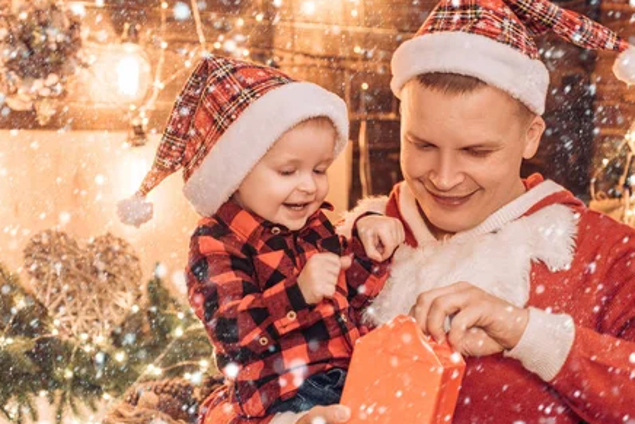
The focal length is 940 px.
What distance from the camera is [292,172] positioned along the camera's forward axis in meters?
1.41

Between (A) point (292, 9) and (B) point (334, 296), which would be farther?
(A) point (292, 9)

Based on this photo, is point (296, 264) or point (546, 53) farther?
point (546, 53)

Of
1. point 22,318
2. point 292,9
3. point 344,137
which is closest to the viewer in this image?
point 344,137

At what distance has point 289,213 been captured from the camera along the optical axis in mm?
1394

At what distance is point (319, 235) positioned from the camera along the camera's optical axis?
147 cm

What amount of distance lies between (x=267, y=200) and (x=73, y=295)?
126 cm

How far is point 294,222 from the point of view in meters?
1.40

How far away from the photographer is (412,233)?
1.52m

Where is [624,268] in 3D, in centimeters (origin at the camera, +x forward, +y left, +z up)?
(135, -45, -8)

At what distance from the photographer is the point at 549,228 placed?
1397mm

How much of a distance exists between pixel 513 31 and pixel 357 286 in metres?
0.46

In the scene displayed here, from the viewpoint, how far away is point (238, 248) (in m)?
1.36

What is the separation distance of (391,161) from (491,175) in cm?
171

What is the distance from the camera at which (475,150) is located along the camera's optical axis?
4.51 ft

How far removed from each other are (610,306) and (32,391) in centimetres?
165

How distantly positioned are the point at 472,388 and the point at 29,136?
5.55ft

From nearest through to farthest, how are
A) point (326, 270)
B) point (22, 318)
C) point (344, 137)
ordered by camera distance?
point (326, 270)
point (344, 137)
point (22, 318)

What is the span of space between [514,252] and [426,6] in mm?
1891

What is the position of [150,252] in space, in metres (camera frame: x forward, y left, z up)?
(2.73, 0.48, -0.12)

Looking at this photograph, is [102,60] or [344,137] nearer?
[344,137]

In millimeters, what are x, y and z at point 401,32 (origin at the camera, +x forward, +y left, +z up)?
(3085, -276, 590)

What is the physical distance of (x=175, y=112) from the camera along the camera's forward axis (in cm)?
148
